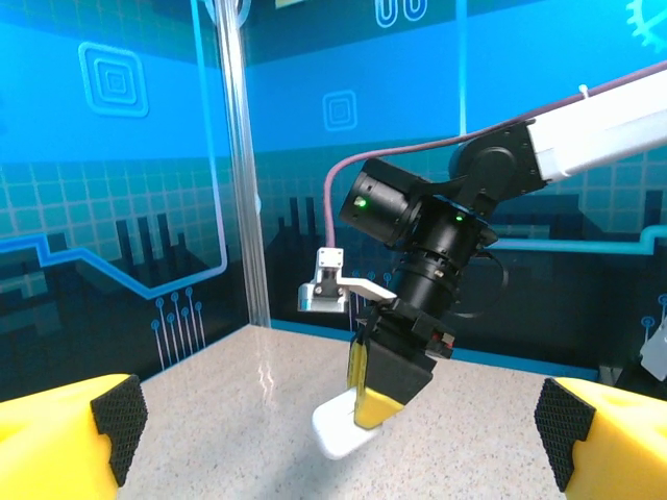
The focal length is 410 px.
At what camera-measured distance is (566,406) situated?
82 millimetres

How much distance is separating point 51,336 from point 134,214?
24.6cm

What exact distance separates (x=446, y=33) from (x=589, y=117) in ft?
1.51

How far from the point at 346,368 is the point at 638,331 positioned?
0.48 metres

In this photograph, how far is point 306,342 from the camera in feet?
2.82

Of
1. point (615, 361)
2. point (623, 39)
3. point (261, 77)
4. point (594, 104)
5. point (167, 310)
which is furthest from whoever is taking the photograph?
point (261, 77)

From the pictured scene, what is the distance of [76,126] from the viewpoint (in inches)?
25.62

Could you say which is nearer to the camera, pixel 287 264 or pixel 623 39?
pixel 623 39

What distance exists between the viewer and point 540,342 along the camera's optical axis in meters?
0.72

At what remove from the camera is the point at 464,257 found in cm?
35.5

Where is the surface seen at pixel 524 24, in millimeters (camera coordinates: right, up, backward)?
(303, 356, -636)

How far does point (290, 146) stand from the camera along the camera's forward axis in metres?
0.90

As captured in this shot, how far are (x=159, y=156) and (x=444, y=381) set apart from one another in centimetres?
66.8

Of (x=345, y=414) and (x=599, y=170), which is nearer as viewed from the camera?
(x=345, y=414)

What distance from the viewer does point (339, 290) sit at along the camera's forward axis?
33.3 cm

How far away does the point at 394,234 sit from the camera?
0.36m

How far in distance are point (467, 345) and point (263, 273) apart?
1.642ft

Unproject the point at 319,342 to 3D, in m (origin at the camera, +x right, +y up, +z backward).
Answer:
(-0.030, -0.195, -0.855)

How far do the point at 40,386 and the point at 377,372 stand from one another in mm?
582

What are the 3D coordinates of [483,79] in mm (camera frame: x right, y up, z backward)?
(253, 287, -682)

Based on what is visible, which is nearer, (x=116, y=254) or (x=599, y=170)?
(x=599, y=170)

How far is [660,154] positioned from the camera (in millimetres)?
589

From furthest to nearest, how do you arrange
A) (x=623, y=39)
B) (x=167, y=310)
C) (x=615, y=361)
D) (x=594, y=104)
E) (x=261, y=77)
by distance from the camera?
(x=261, y=77)
(x=167, y=310)
(x=615, y=361)
(x=623, y=39)
(x=594, y=104)
